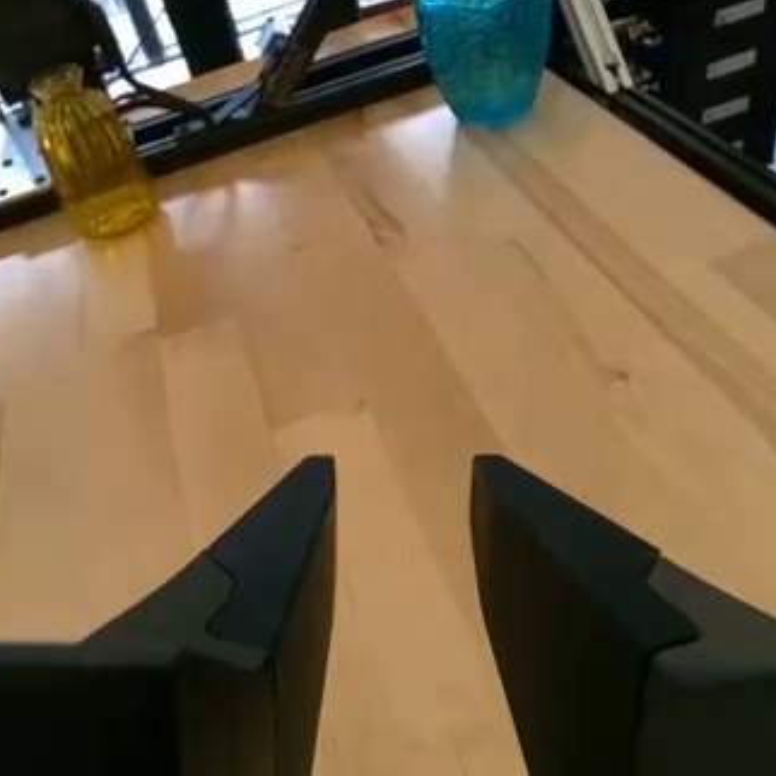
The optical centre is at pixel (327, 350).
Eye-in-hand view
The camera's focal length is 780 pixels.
Question: Please provide the x, y, z coordinates, in meters, of the blue vase in a frame centered at the closed fingertips of the gripper and aligned with the camera (x right, y down, z forward).
Answer: [0.087, -0.232, 0.375]

